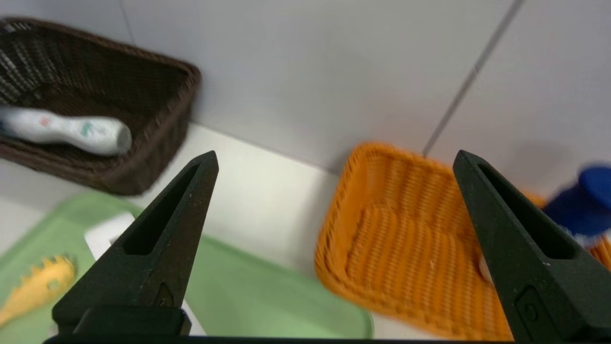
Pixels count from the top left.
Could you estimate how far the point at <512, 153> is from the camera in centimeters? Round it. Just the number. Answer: 34
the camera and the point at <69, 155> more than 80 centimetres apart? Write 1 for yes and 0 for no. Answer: 0
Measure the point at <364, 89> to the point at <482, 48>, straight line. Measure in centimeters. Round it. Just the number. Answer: 12
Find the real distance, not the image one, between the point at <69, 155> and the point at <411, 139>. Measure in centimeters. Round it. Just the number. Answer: 44
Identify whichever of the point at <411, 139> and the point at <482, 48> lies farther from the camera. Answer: point at <411, 139>
